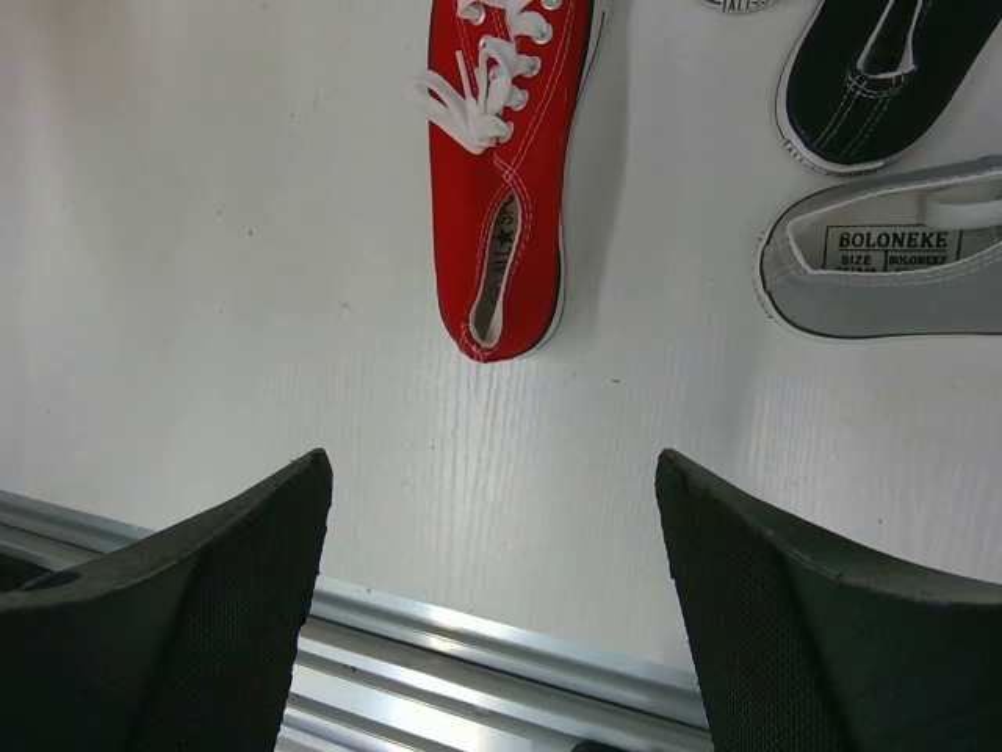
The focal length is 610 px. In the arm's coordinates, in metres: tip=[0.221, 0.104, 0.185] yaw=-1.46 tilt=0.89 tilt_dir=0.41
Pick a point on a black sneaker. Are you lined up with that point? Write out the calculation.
Black sneaker: at (874, 69)
Where the gripper would land if lowered straight down: (608, 411)
Gap right in the picture ≈ 0.103 m
Gap up in the picture ≈ 0.122 m
Picture right, in the arm's axes = (cos(yaw), sin(yaw)) = (cos(-1.46), sin(-1.46)) = (0.111, -0.994)
Picture up, in the arm's axes = (-sin(yaw), cos(yaw)) = (0.994, 0.111)
Move = gap right × picture right + gap up × picture up = 0.103 × (0.111, -0.994) + 0.122 × (0.994, 0.111) = (0.133, -0.089) m
Target = tip + move = (0.221, 0.104) + (0.133, -0.089) = (0.354, 0.015) m
Length of the move = √(0.133² + (-0.089)²) = 0.160 m
Lined up (within 0.02 m)? 0.160 ≥ 0.02, so no
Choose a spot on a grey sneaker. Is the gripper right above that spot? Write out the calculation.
Grey sneaker: at (885, 257)
Where the gripper would land if lowered straight down: (608, 411)
Gap right in the picture ≈ 0.120 m
Gap up in the picture ≈ 0.068 m
Picture right, in the arm's axes = (cos(yaw), sin(yaw)) = (cos(-1.46), sin(-1.46)) = (0.111, -0.994)
Picture up, in the arm's axes = (-sin(yaw), cos(yaw)) = (0.994, 0.111)
Move = gap right × picture right + gap up × picture up = 0.120 × (0.111, -0.994) + 0.068 × (0.994, 0.111) = (0.081, -0.112) m
Target = tip + move = (0.221, 0.104) + (0.081, -0.112) = (0.302, -0.008) m
Length of the move = √(0.081² + (-0.112)²) = 0.138 m
Lined up (within 0.02 m)? 0.138 ≥ 0.02, so no
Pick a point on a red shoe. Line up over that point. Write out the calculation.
Red shoe: at (509, 61)
Where the gripper would land if lowered straight down: (608, 411)
Gap right in the picture ≈ -0.032 m
Gap up in the picture ≈ 0.154 m
Picture right, in the arm's axes = (cos(yaw), sin(yaw)) = (cos(-1.46), sin(-1.46)) = (0.111, -0.994)
Picture up, in the arm's axes = (-sin(yaw), cos(yaw)) = (0.994, 0.111)
Move = gap right × picture right + gap up × picture up = -0.032 × (0.111, -0.994) + 0.154 × (0.994, 0.111) = (0.150, 0.049) m
Target = tip + move = (0.221, 0.104) + (0.150, 0.049) = (0.371, 0.153) m
Length of the move = √(0.150² + 0.049²) = 0.158 m
Lined up already (within 0.02 m)? 0.158 ≥ 0.02, so no
